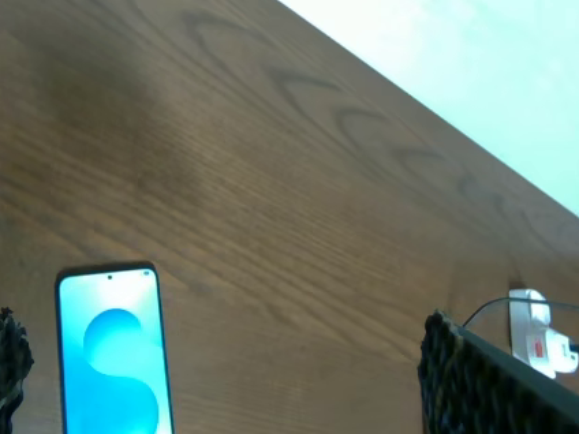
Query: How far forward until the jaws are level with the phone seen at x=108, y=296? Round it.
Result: That'd be 7 in.
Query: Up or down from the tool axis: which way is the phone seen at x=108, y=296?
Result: Move down.
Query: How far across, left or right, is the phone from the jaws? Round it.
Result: For the phone: 3 in to the left.
